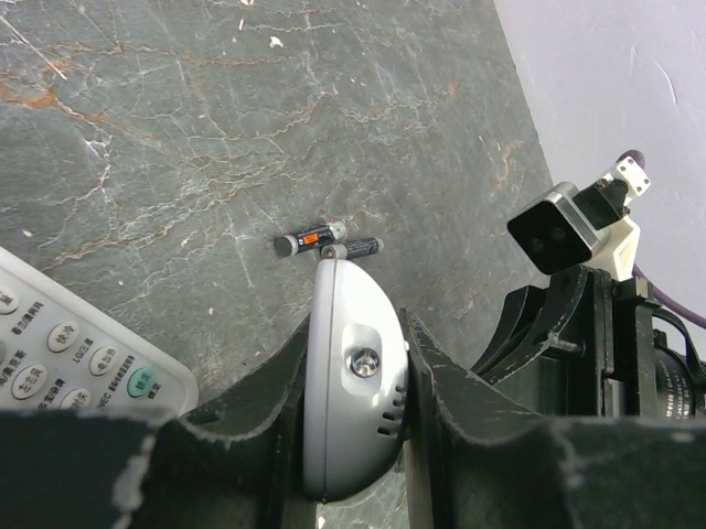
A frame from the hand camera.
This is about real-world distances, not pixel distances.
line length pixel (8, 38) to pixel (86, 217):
6cm.
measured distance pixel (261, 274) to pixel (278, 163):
6cm.
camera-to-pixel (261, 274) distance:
20cm.
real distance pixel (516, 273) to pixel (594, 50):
42cm.
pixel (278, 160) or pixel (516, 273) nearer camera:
Pixel (278, 160).
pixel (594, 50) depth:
65cm.
